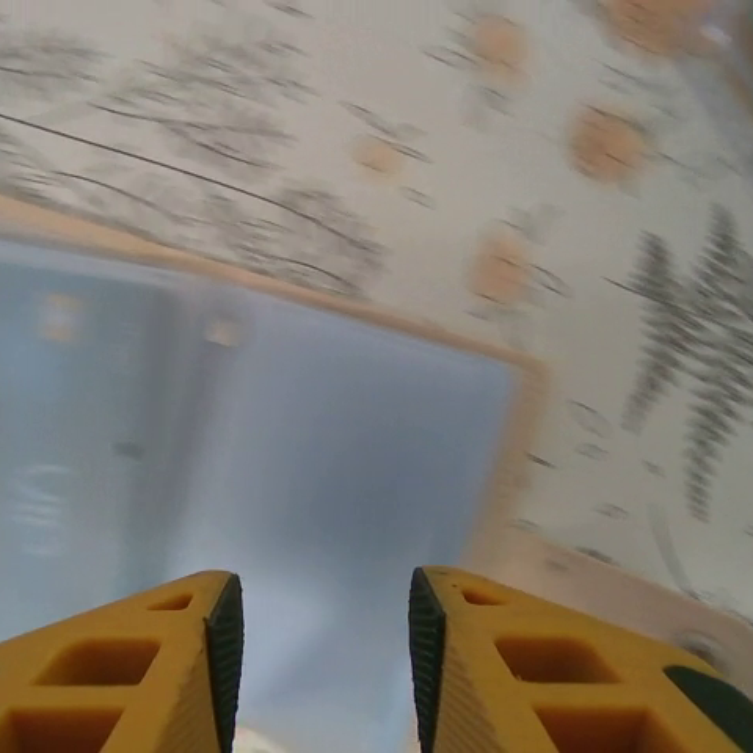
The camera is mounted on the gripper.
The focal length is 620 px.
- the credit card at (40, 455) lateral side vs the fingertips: Left
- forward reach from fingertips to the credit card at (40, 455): 5.5 cm
